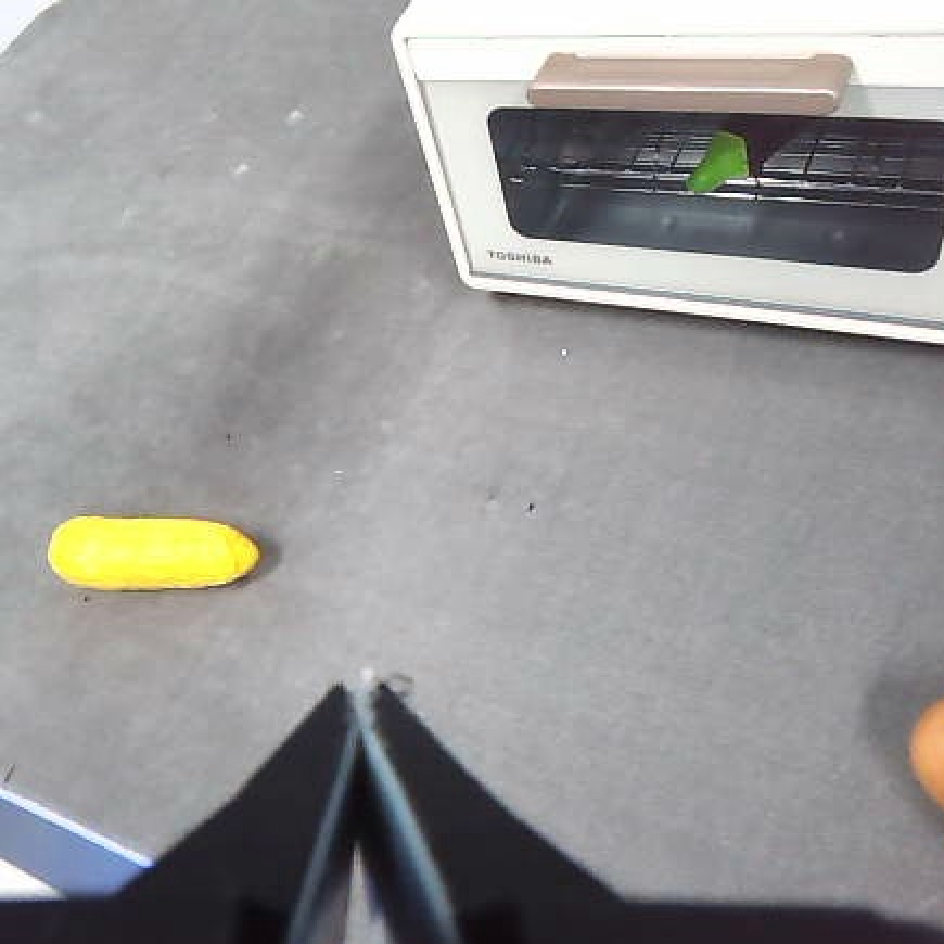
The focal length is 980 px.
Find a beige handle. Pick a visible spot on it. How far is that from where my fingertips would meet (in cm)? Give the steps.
Where the fingertips would meet: pixel (363, 706), depth ≈ 13.4 cm
Beige handle: pixel (647, 85), depth ≈ 42.3 cm
Ahead = object depth - fingertip depth = 42.3 - 13.4 = 28.9 cm
Right of the fingertips ≈ 12.2 cm
Down from the fingertips ≈ -21.2 cm
Distance = √(ahead² + right² + down²) = √(28.9² + 12.2² + (-21.2)²) = 37.9 cm
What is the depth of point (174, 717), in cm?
54.2
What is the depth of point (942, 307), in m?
0.485
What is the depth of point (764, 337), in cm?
56.6
